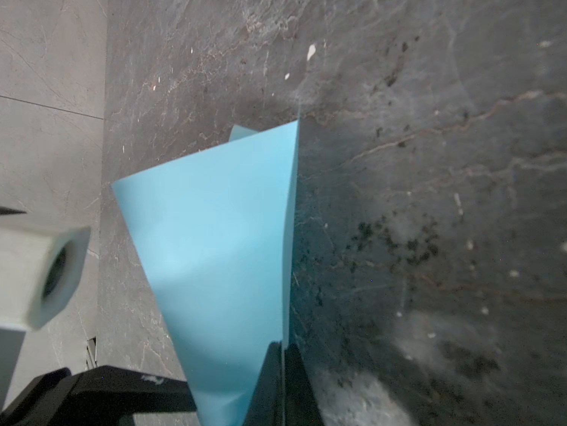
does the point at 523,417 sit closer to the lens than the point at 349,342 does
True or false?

true

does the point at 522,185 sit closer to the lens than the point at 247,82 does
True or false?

true

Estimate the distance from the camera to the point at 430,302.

8.3 cm

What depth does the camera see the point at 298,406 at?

6.4 cm

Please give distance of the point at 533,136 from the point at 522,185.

1.2 cm

